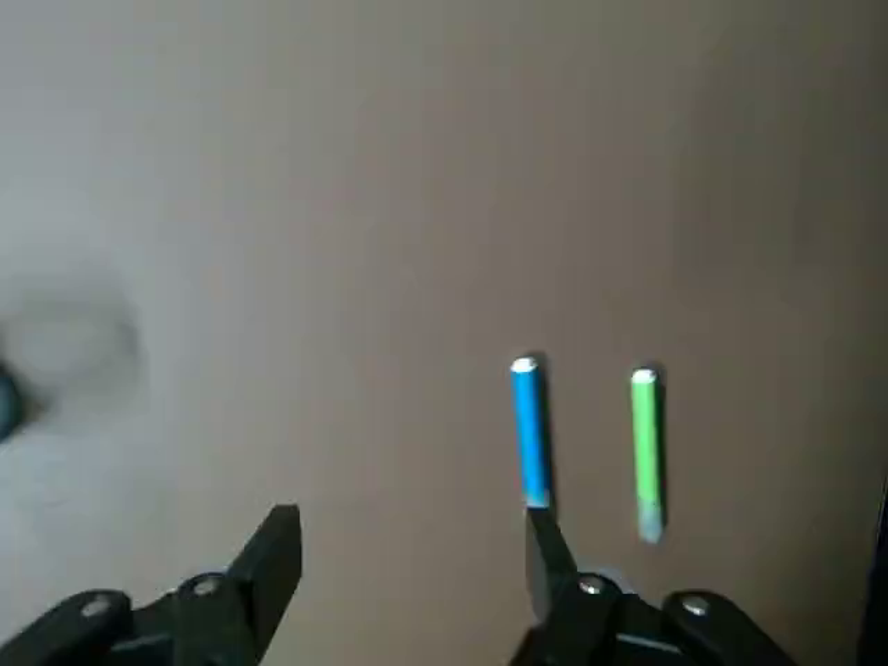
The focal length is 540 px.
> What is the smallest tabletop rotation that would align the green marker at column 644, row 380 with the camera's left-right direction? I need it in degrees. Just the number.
81
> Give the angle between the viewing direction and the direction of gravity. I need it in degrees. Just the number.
15
